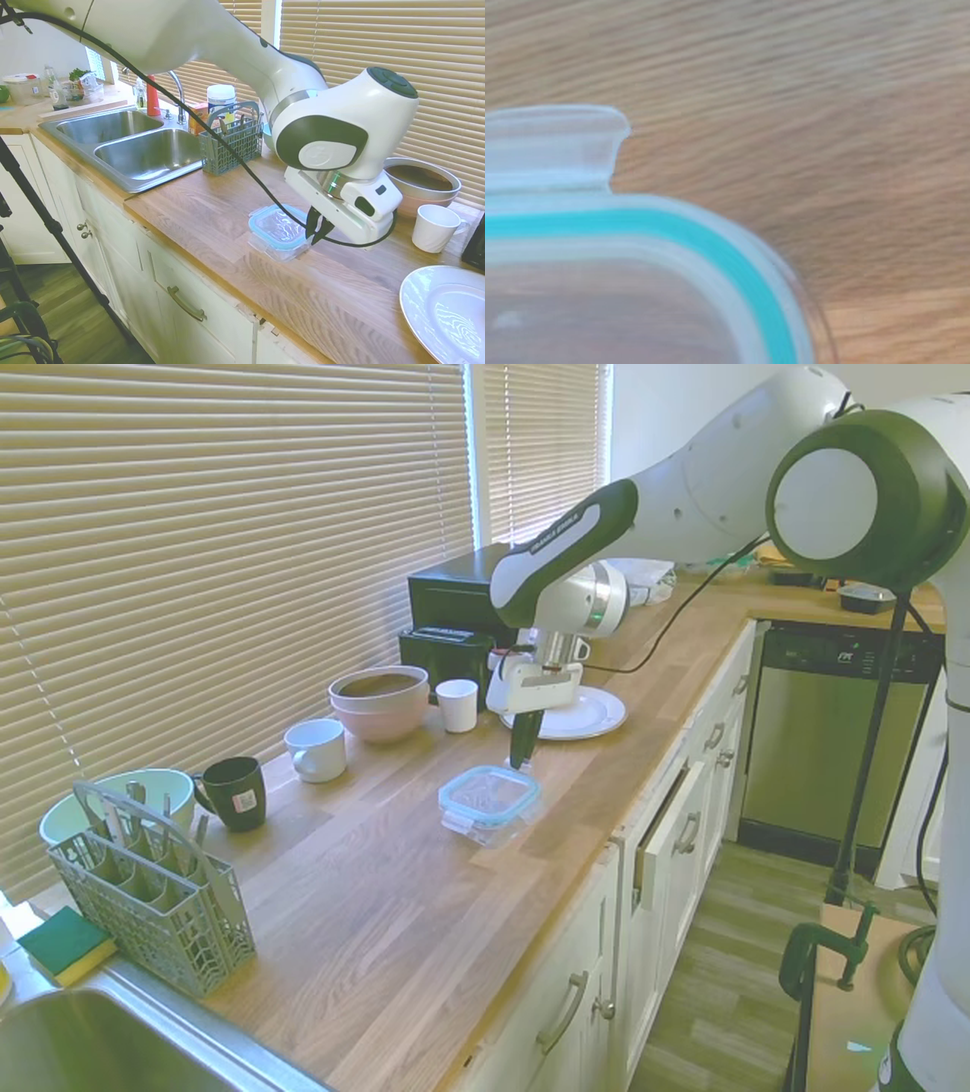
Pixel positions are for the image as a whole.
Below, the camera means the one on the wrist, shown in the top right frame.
Query: What distance separates the lid at x=522, y=351 from the camera?
A: 0.12 meters
B: 0.03 meters
C: 0.23 meters
D: 0.06 meters
Result: C
Query: Would you say pixel x=969, y=362 lies more than 0.1 meters from where the camera is?
A: Yes
B: No
Result: A
Query: Judge whether pixel x=702, y=344 lies more than 0.5 meters away from the camera.
A: No
B: Yes
Result: A
